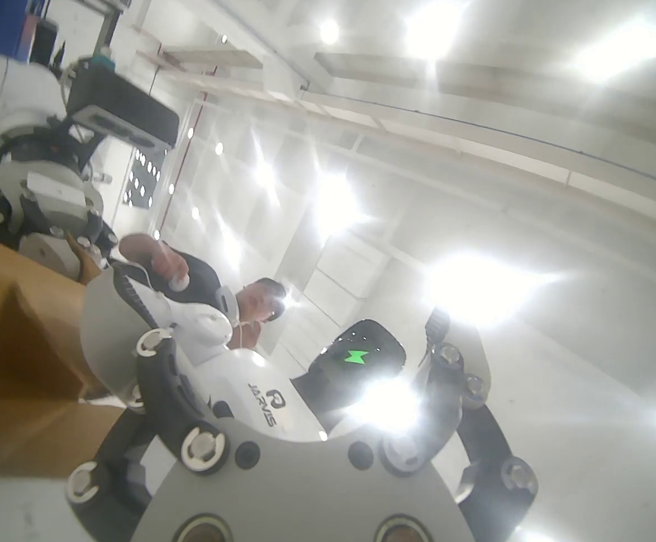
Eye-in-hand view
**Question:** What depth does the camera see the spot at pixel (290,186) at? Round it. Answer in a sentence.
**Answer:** Along the camera's viewing axis, the spot at pixel (290,186) is 5.96 meters out.

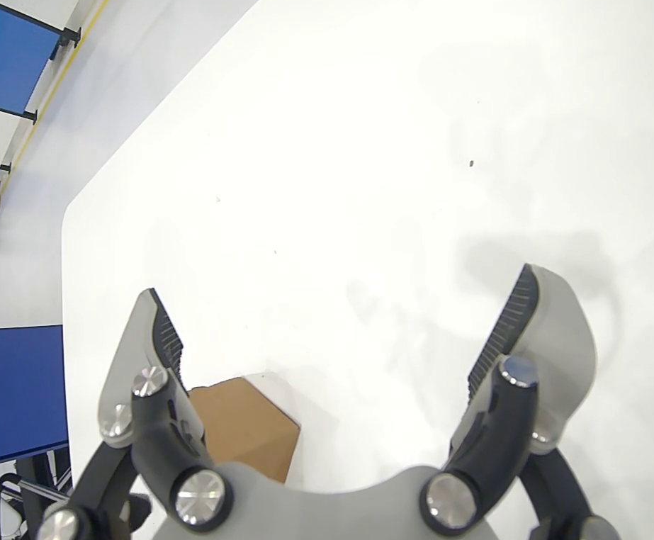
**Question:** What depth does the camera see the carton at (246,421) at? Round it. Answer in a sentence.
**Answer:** Along the camera's viewing axis, the carton at (246,421) is 0.25 meters out.

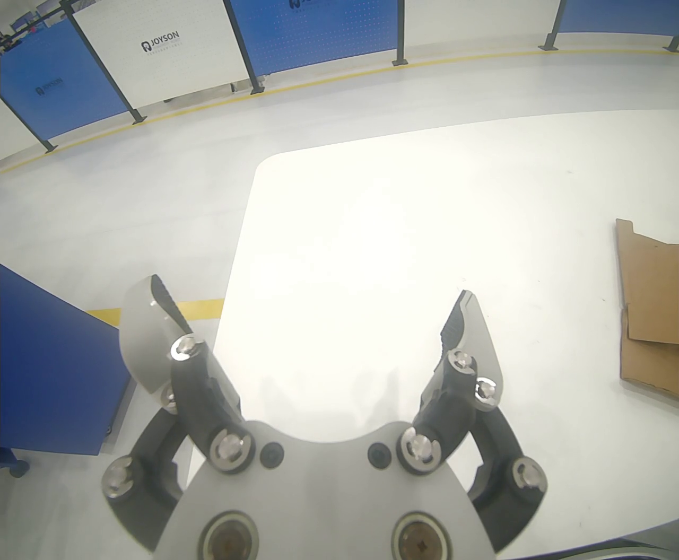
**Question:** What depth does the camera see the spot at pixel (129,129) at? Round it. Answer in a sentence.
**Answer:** Along the camera's viewing axis, the spot at pixel (129,129) is 2.82 meters out.

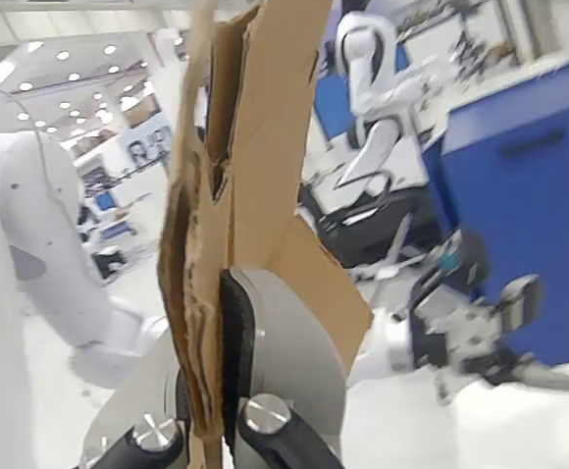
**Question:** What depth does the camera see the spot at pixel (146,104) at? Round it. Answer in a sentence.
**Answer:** Along the camera's viewing axis, the spot at pixel (146,104) is 6.30 meters out.

